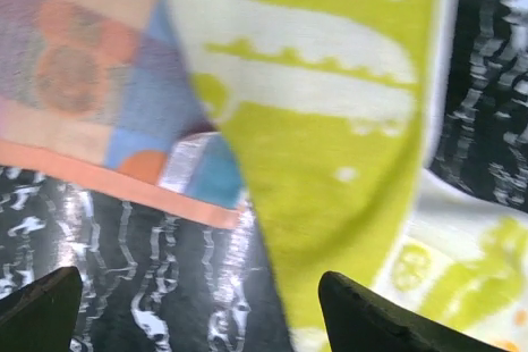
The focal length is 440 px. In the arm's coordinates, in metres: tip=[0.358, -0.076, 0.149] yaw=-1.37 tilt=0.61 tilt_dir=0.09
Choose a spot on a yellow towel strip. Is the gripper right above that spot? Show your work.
Yellow towel strip: pixel (329, 95)
Going straight down, the gripper lands at: (186, 199)
Error right in the picture ≈ 0.071 m
Error up in the picture ≈ 0.063 m
Picture right, in the arm's axes = (cos(yaw), sin(yaw)) = (cos(-1.37), sin(-1.37)) = (0.199, -0.980)
Picture up, in the arm's axes = (-sin(yaw), cos(yaw)) = (0.980, 0.199)
Move = error right · picture right + error up · picture up = 0.071 · (0.199, -0.980) + 0.063 · (0.980, 0.199) = (0.076, -0.057) m
Goal = tip + move = (0.358, -0.076) + (0.076, -0.057) = (0.434, -0.133) m
Length of the move = √(0.076² + (-0.057)²) = 0.095 m
Lined up (within 0.02 m)? 0.095 ≥ 0.02, so no
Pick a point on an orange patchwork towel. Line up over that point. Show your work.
Orange patchwork towel: pixel (11, 50)
Going straight down, the gripper lands at: (186, 199)
Error right in the picture ≈ -0.095 m
Error up in the picture ≈ 0.085 m
Picture right, in the arm's axes = (cos(yaw), sin(yaw)) = (cos(-1.37), sin(-1.37)) = (0.199, -0.980)
Picture up, in the arm's axes = (-sin(yaw), cos(yaw)) = (0.980, 0.199)
Move = error right · picture right + error up · picture up = -0.095 · (0.199, -0.980) + 0.085 · (0.980, 0.199) = (0.064, 0.110) m
Goal = tip + move = (0.358, -0.076) + (0.064, 0.110) = (0.422, 0.034) m
Length of the move = √(0.064² + 0.110²) = 0.127 m
Lined up to begin with (within 0.02 m)? 0.127 ≥ 0.02, so no
